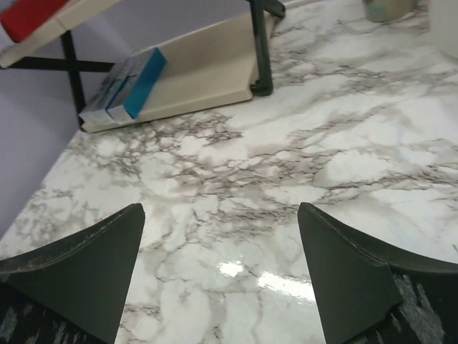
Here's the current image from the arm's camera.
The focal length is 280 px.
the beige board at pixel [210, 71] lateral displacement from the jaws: left by 2.9 cm
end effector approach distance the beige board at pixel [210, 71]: 40.9 cm
